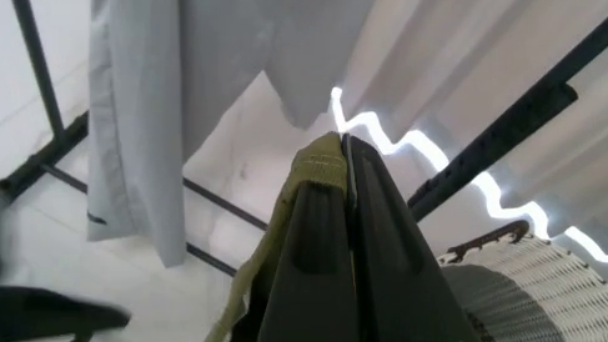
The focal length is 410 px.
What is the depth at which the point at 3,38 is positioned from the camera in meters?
1.079

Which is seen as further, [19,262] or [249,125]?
[249,125]

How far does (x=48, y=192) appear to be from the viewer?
3.023 ft

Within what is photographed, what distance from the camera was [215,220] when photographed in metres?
1.020

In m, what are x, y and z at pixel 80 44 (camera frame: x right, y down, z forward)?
(-0.644, -0.367, 1.150)

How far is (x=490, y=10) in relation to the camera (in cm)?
99.2

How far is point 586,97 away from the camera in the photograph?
3.282ft

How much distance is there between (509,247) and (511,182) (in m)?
0.616

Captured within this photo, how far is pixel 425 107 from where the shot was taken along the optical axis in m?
1.271

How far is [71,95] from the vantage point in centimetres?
106.2

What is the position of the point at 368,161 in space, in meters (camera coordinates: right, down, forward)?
(0.028, -0.004, 0.170)

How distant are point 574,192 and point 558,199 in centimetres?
5.5

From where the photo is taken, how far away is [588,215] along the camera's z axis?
4.091ft

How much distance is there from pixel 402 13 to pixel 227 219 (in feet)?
2.402

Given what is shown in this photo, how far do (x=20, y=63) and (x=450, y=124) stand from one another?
1.246 m

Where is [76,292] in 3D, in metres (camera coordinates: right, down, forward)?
(-0.469, 0.252, 0.839)

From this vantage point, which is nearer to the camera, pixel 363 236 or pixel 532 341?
pixel 363 236

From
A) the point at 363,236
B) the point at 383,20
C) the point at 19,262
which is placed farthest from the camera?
the point at 383,20

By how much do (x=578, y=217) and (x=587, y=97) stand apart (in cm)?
46.2

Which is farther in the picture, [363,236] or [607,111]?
[607,111]

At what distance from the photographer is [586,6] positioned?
893 mm

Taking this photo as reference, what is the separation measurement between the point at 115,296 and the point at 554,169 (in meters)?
1.229

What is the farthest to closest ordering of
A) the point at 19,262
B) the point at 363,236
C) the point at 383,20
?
1. the point at 383,20
2. the point at 19,262
3. the point at 363,236
